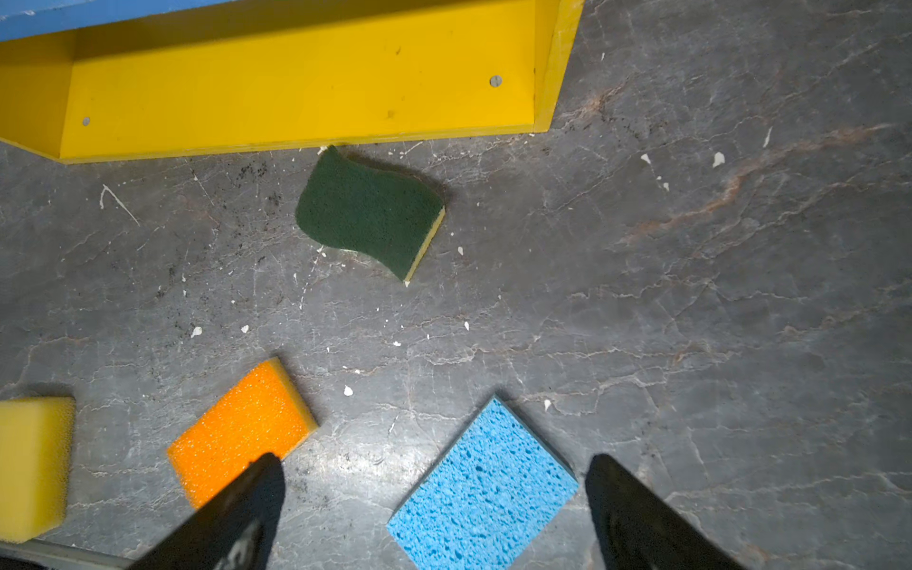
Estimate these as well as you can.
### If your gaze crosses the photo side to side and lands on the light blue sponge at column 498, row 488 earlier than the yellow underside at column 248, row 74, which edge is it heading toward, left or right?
left

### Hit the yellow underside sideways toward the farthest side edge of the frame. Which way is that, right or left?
right

